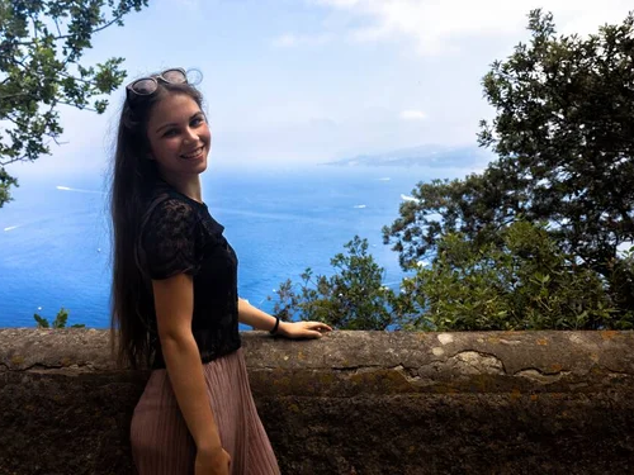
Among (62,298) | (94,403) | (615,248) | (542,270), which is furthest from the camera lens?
(62,298)

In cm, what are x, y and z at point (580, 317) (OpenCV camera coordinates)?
(113, 34, 214)

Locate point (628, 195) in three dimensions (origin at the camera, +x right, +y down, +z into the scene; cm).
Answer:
(255, -34, 410)

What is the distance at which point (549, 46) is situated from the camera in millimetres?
4174

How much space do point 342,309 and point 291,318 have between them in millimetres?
622

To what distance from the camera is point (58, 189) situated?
2395cm

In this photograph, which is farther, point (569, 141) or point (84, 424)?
point (569, 141)

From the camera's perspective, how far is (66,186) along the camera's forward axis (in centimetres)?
2042

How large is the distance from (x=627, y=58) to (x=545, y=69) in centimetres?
56

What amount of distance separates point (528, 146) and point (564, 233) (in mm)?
849

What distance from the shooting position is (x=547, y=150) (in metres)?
4.41

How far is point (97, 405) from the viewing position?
1456 mm

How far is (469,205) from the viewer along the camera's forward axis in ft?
20.1

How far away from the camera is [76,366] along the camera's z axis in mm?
1478

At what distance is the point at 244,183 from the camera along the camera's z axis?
1136 inches

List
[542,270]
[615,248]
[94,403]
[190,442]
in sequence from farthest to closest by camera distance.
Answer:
1. [615,248]
2. [542,270]
3. [94,403]
4. [190,442]

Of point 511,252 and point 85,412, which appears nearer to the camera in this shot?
point 85,412

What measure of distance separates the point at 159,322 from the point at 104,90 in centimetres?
430

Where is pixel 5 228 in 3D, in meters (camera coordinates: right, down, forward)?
(-11.90, -0.34, 17.91)

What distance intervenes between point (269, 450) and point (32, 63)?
14.7ft

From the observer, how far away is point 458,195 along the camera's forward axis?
20.6 ft

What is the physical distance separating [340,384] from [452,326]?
3.10ft

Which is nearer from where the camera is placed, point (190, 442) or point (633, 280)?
point (190, 442)
